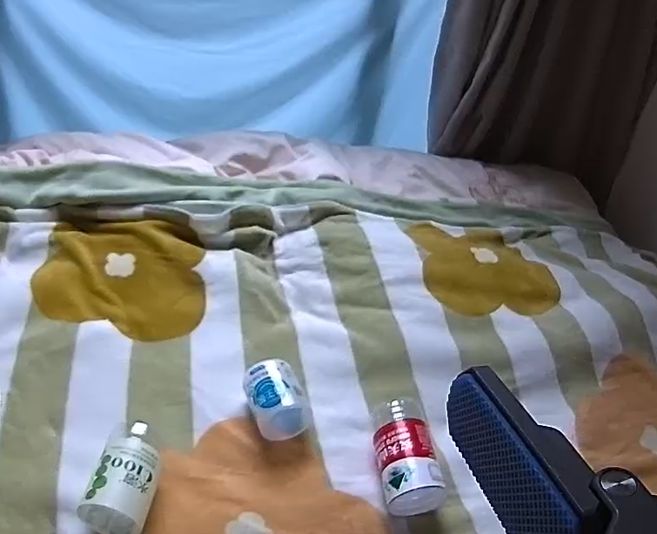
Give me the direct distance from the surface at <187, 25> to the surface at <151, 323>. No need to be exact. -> roughly 734 mm
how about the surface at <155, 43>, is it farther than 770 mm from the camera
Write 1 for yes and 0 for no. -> 1
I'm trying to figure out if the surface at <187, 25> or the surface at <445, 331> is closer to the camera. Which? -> the surface at <445, 331>
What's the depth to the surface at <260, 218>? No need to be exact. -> roughly 821 mm
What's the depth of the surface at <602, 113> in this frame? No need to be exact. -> roughly 1248 mm
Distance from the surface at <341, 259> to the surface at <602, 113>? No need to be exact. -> roughly 926 mm
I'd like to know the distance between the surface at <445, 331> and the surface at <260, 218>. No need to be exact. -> roughly 327 mm
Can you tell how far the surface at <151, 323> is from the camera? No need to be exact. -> roughly 652 mm
